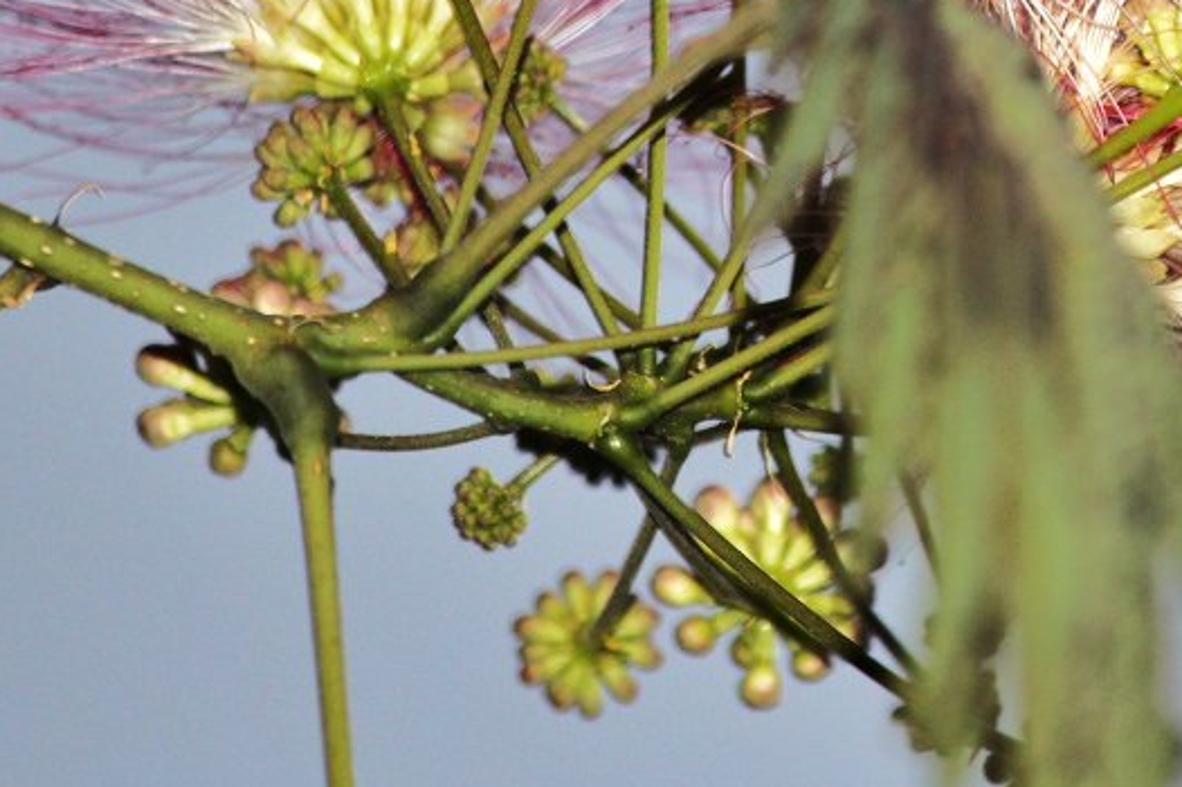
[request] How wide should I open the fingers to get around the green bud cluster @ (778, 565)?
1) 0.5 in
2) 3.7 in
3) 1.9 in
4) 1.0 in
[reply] 1
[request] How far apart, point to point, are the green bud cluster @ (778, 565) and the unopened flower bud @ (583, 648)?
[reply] 0.5 in
